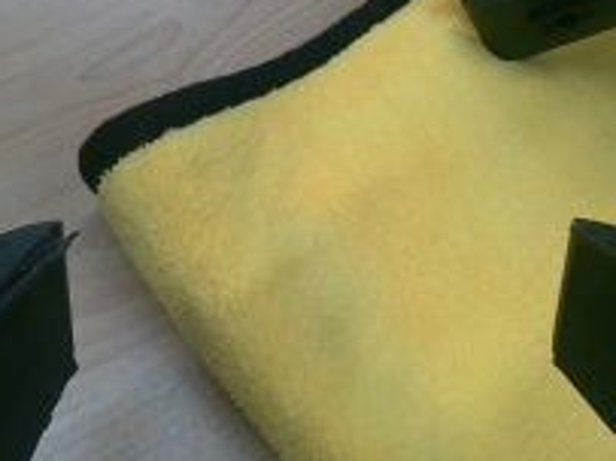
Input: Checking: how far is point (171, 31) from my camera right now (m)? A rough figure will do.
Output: 0.20m.
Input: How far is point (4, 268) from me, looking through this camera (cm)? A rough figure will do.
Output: 8cm.
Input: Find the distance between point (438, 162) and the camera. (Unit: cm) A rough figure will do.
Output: 18cm.
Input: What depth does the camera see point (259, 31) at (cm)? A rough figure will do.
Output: 20cm.
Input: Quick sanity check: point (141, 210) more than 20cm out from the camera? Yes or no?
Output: No.
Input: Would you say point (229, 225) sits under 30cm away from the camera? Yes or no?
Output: Yes.
